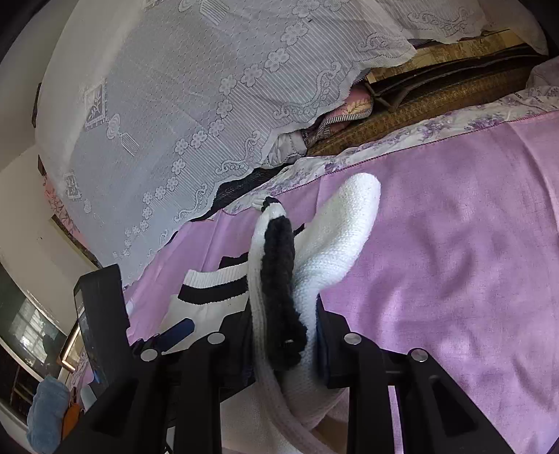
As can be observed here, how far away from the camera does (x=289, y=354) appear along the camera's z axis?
8.1 centimetres

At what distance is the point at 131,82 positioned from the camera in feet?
1.36

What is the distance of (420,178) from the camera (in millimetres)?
187

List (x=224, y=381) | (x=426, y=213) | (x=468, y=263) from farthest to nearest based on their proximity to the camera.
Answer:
(x=426, y=213) > (x=468, y=263) > (x=224, y=381)

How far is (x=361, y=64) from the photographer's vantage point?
28.7 centimetres

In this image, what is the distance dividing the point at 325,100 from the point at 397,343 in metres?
0.40

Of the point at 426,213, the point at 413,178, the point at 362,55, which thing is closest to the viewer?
the point at 426,213

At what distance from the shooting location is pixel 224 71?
14.63 inches

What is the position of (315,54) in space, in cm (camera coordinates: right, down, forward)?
(5.9, -30.0, 30.3)

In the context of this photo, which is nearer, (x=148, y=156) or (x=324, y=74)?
(x=324, y=74)

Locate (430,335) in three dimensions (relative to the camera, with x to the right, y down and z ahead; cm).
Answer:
(9.9, 6.9, 11.1)

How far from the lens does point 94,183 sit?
2.063 feet

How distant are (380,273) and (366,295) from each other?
0.075ft

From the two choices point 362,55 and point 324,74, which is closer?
point 362,55

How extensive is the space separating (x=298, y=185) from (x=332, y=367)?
288 millimetres

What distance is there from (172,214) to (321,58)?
0.59 m

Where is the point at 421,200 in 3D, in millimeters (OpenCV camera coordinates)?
(131, -27, 179)

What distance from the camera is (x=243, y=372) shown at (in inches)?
2.52

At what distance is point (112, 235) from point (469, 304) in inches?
41.60

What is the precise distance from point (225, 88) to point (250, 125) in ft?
0.33

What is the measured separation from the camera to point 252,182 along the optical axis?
1.834 ft

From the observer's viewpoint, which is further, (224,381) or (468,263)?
(468,263)

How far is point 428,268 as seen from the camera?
0.473ft
